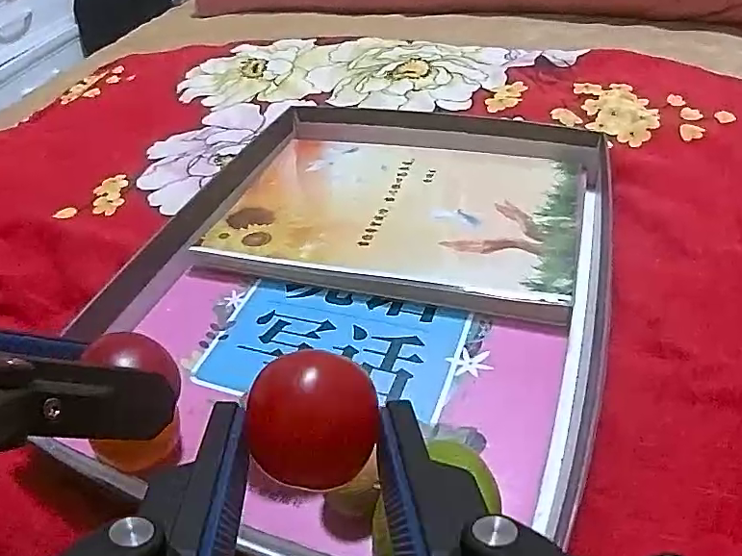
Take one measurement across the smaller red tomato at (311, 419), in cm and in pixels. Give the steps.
True span ≈ 2.8 cm
Edges: (301, 488), (322, 352)
Apparent span = √((322 - 301)² + (488 - 352)²) = 138 px
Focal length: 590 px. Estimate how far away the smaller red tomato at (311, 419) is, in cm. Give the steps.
Distance = focal length · true span / apparent span = 590 · 2.8 / 138 = 12.0 cm
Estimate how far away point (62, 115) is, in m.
0.568
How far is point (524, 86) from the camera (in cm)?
43.6
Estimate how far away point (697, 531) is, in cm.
16.3
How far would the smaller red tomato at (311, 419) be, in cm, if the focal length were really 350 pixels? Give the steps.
Distance = focal length · true span / apparent span = 350 · 2.8 / 138 = 7.1 cm
